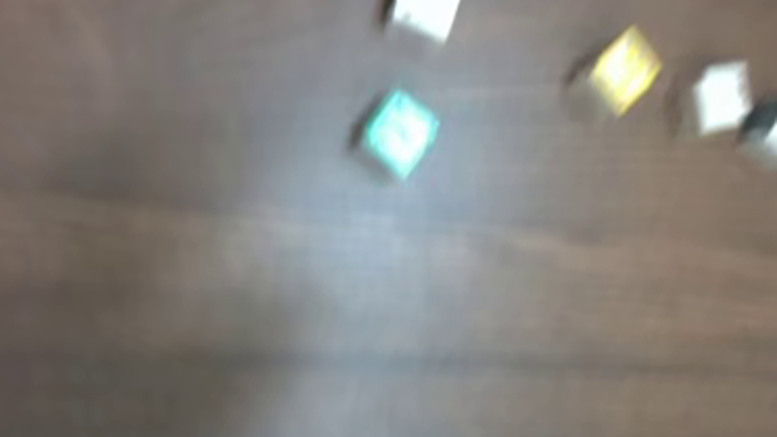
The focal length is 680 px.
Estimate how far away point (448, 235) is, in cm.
38.8
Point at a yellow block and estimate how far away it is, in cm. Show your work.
Position in the image: (627, 65)
Edge pixels: (605, 50), (645, 90)
Span in the image = √((645 − 605)² + (90 − 50)²) = 57 px
Actual span ≈ 3.2 cm
Depth = focal length × actual span / span in the image = 680 × 3.2 / 57 = 38.2 cm
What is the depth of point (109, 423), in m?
0.342
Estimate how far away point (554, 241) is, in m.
0.408
